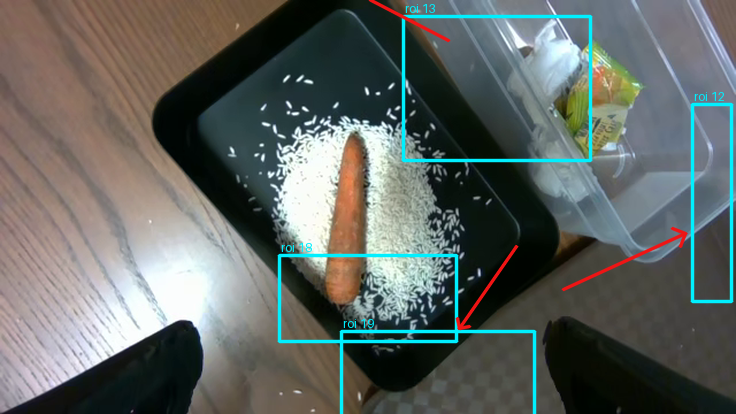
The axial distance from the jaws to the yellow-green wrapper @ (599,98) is 21.5cm.
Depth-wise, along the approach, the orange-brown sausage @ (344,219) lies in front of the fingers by 17.8cm.
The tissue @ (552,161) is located 22.6cm from the end effector's fingertips.
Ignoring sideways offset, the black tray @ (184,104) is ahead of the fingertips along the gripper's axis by 19.7cm.
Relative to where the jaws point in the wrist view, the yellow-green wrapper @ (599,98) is 2.4cm up.
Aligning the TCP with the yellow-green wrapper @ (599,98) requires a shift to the right.
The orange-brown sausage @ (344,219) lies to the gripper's left.
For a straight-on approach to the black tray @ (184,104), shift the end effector 13.1cm to the left and 2.2cm up.
